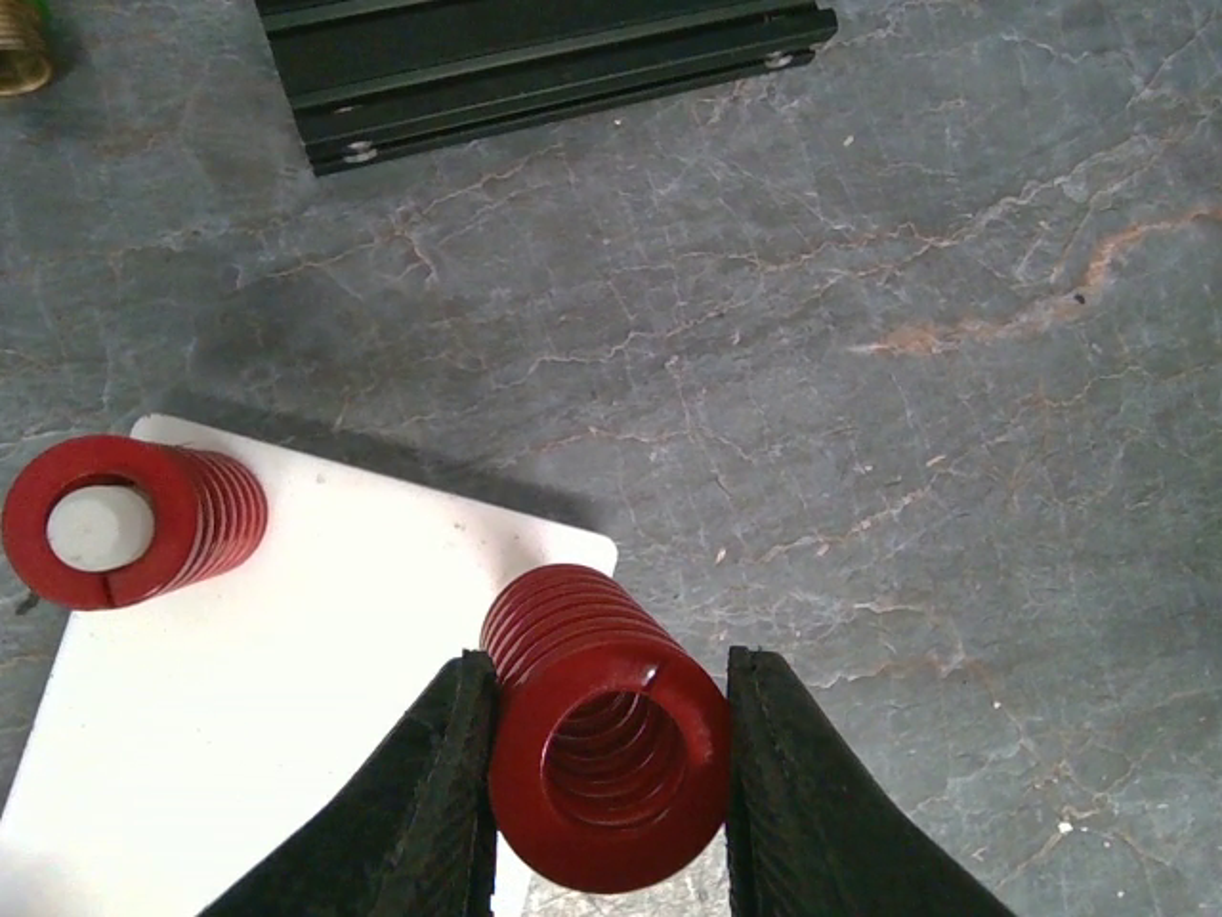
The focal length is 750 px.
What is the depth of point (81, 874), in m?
0.168
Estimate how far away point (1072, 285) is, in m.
0.251
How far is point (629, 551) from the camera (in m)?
0.213
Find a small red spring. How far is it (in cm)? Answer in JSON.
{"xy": [205, 497], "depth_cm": 13.6}
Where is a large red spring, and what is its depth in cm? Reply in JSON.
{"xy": [608, 778], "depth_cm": 9.0}
